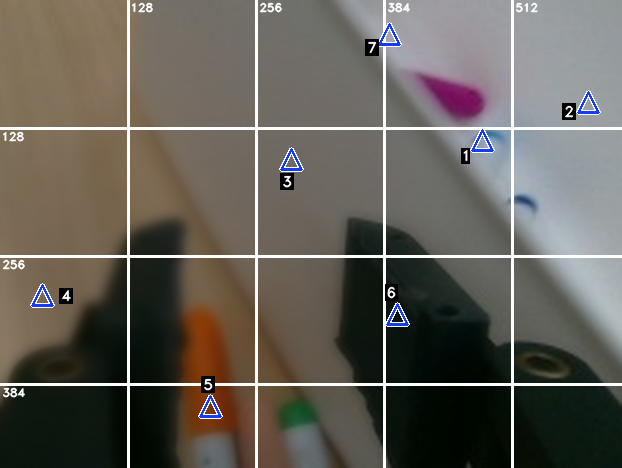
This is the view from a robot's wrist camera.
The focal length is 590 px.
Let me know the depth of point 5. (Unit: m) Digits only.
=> 0.207
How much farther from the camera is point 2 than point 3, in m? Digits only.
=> 0.124
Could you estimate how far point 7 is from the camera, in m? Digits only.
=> 0.336
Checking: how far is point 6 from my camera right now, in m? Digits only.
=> 0.080
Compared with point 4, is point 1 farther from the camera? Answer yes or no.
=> yes
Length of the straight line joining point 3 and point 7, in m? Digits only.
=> 0.200
